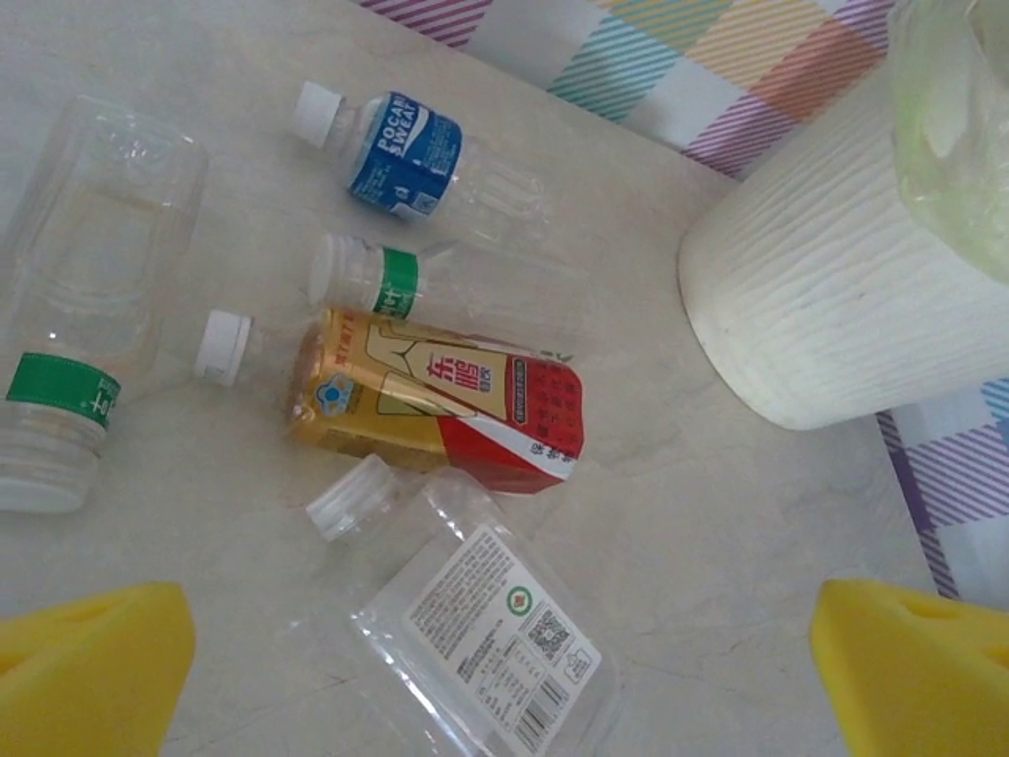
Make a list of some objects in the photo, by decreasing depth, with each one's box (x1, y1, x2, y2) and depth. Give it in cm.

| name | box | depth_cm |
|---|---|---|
| checkered cloth | [878, 378, 1009, 610] | 64.0 |
| checkered cloth | [359, 0, 894, 177] | 56.3 |
| white trash bin | [679, 63, 1009, 429] | 43.1 |
| clear plastic bottle | [307, 235, 593, 361] | 35.0 |
| clear plastic bottle | [292, 82, 549, 244] | 33.7 |
| clear plastic bottle | [0, 98, 208, 513] | 28.0 |
| clear plastic bottle | [307, 456, 621, 757] | 25.8 |

